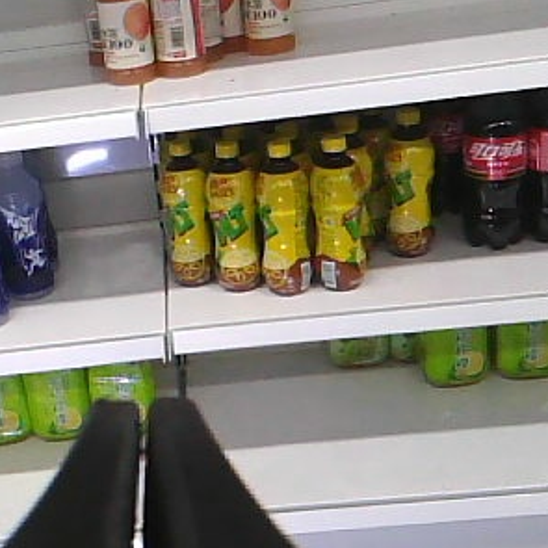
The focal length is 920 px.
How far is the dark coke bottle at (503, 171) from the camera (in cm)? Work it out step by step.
True size: about 7.4 cm
Edge pixels: (465, 171), (524, 171)
Size in pixels = 524 - 465 = 59 px
Depth = focal length * true size / size in pixels = 920 * 7.4 / 59 = 115.4 cm
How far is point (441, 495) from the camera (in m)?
1.208
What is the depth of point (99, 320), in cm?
123.6
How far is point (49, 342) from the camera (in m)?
1.197
